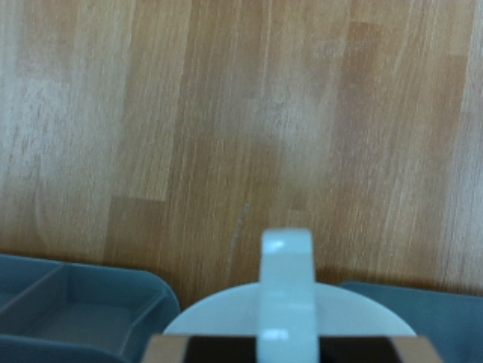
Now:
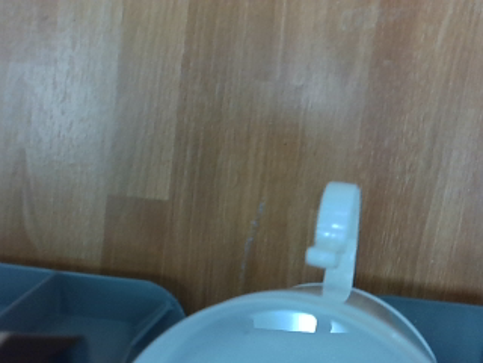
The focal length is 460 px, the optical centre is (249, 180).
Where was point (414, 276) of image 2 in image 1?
[376, 267]
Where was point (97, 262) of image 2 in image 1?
[100, 256]
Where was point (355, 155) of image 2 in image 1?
[326, 163]
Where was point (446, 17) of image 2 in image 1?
[400, 49]
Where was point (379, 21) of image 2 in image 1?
[346, 52]
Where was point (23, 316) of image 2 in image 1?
[42, 295]
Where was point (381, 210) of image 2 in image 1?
[348, 211]
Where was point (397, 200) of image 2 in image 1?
[362, 202]
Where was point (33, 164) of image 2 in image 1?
[47, 167]
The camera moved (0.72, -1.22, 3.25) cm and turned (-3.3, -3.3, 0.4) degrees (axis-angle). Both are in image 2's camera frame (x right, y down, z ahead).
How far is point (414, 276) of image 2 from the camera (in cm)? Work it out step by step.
Match in image 1: (376, 267)
Lens distortion: small
Corrected for the turn = (376, 267) rotated by (3.3, 3.3, -0.4) degrees = (404, 240)
Parallax in y = 240 - 276 = -36 px
Pixels from centre = 240 - 180 = 60 px
Depth = (focal length * move down - pixels from centre * move ahead) / parallax = (460 * (-1.22) - 60 * 3.25) / (-36) = (-561.2 - 195) / (-36) = -756.2 / (-36) = 21.0 cm
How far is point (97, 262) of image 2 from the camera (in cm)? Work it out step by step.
Match in image 1: (100, 256)
Lens distortion: small
Corrected for the turn = (100, 256) rotated by (3.3, 3.3, -0.4) degrees = (130, 229)
Parallax in x = 130 - 97 = 33 px
Pixels from centre = 130 - 249 = -119 px
Depth = (focal length * move right - pixels from centre * move ahead) / parallax = (460 * 0.72 - (-119) * 3.25) / 33 = (331.2 - (-386.75)) / 33 = 717.95 / 33 = 21.8 cm
